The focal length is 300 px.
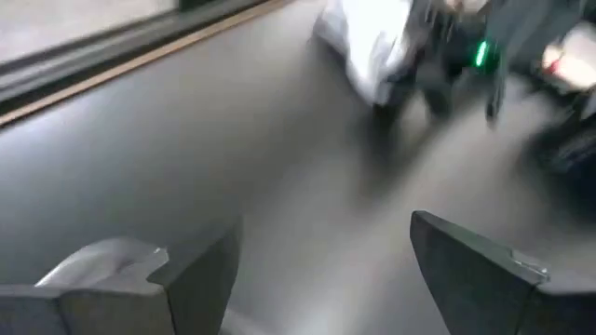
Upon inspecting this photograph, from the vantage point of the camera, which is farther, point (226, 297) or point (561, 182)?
point (561, 182)

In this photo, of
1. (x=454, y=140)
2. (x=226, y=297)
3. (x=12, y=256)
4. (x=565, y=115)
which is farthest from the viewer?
(x=565, y=115)

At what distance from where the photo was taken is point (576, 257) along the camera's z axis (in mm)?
357

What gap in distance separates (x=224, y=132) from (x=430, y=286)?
27.6cm

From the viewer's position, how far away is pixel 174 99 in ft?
1.098

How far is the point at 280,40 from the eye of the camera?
1.415ft

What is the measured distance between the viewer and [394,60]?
1.242ft

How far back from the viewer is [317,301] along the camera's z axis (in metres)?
0.262

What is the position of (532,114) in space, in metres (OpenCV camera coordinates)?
(0.380, -0.092, 0.490)

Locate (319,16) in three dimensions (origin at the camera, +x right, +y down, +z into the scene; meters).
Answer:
(0.031, -0.251, 0.486)

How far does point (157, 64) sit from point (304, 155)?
0.671 ft

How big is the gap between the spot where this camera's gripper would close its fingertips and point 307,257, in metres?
0.182

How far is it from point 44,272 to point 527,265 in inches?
11.70

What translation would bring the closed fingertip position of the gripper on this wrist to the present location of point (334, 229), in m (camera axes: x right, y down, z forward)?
(0.024, 0.039, 0.191)

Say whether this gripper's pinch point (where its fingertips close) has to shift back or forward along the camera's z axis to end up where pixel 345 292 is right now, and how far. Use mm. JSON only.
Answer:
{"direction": "forward", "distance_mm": 163}

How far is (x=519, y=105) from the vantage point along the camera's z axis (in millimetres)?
495

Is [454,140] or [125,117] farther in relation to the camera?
[454,140]

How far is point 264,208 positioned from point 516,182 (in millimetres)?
340

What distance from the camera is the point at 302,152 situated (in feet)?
1.116

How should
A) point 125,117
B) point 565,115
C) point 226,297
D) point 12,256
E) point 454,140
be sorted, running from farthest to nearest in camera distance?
point 565,115, point 454,140, point 125,117, point 12,256, point 226,297

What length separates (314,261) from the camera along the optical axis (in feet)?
0.918

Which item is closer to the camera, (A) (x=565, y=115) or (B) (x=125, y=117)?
(B) (x=125, y=117)

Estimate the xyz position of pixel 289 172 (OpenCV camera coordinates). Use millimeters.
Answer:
(-12, 2, 322)

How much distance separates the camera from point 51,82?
0.302 m

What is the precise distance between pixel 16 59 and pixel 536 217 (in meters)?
0.609

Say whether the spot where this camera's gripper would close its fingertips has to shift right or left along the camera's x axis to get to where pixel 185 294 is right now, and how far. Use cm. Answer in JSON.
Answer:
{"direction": "left", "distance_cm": 3.5}

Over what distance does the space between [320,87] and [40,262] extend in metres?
0.337
